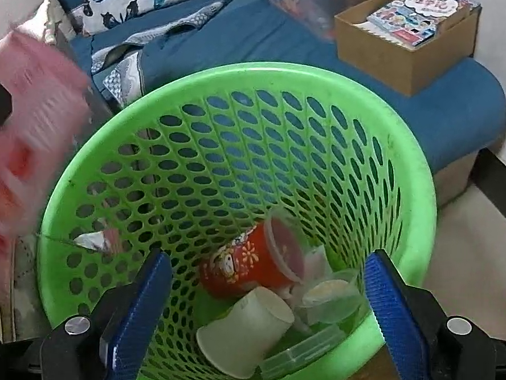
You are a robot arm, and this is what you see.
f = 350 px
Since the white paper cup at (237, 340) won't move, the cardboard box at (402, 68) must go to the left in the image to meet it.
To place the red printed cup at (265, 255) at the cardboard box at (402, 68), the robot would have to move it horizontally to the right in the image.
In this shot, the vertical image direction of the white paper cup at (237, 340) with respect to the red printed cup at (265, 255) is down.
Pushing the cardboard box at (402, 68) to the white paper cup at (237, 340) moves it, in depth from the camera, closer
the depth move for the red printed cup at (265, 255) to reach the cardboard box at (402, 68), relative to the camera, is farther
